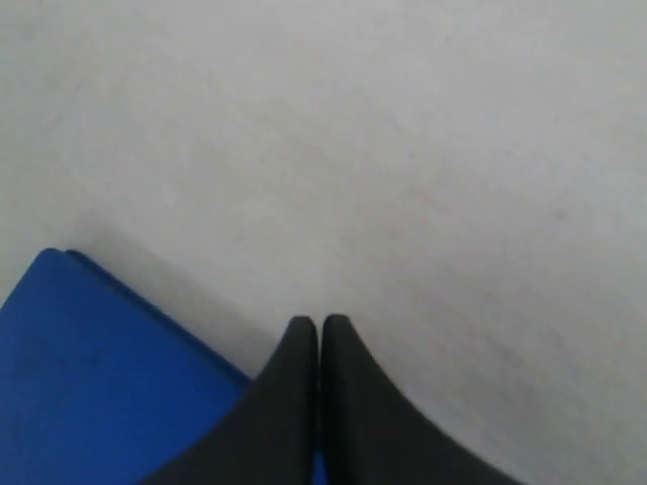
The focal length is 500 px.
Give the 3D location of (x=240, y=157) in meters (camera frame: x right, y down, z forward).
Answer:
(-0.025, -0.020, 0.152)

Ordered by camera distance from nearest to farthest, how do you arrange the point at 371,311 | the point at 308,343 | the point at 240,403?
1. the point at 240,403
2. the point at 308,343
3. the point at 371,311

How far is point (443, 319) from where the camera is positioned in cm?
12.2

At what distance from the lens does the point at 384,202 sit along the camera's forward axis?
0.13 m

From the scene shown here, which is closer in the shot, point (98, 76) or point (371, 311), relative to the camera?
point (371, 311)

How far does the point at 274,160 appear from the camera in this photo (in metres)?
0.15

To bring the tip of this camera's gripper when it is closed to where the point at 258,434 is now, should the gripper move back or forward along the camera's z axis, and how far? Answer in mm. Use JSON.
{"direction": "back", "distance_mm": 50}

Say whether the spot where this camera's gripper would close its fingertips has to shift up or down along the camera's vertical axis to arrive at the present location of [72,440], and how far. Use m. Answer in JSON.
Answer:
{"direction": "down", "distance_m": 0.027}

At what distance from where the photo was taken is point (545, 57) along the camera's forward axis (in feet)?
0.43

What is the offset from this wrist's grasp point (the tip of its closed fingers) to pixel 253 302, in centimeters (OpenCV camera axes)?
(-1.8, -1.0, 1.7)

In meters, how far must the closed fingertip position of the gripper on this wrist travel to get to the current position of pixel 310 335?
0.02

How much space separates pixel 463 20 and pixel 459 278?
7.3cm

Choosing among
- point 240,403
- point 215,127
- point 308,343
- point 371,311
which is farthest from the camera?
point 215,127

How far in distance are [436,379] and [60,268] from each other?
0.377ft

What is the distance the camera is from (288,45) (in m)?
0.16

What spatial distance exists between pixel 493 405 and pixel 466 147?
64 millimetres

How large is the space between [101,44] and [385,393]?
0.539 ft

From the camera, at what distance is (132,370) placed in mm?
137

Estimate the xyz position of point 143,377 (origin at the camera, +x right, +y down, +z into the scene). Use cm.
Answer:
(-4.8, 4.2, 13.5)

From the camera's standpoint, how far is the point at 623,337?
0.361 ft

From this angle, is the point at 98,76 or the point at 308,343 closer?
the point at 308,343

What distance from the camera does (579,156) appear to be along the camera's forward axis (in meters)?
0.12

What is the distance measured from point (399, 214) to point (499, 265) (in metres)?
0.03

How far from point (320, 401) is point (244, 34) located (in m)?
0.12

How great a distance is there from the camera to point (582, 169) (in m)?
0.12

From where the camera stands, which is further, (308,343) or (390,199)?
(390,199)

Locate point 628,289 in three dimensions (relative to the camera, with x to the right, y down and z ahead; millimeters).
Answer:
(68, 15, 112)
